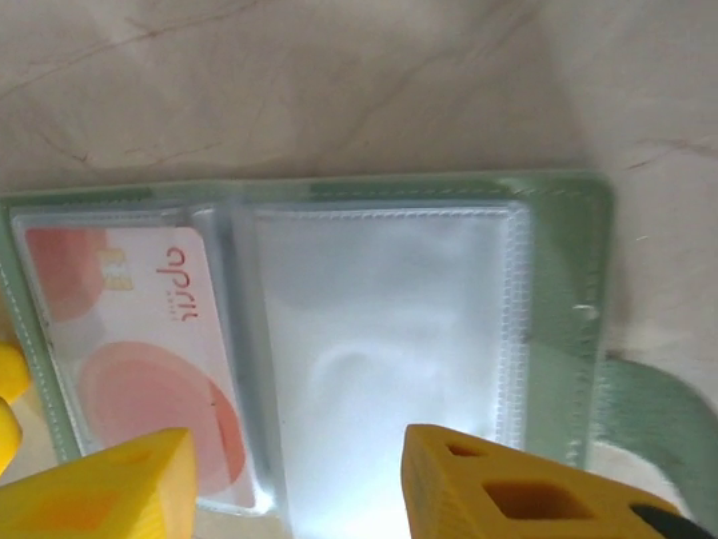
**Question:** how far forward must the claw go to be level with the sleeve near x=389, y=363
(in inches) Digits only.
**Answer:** 1.1

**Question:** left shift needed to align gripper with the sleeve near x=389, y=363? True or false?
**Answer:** false

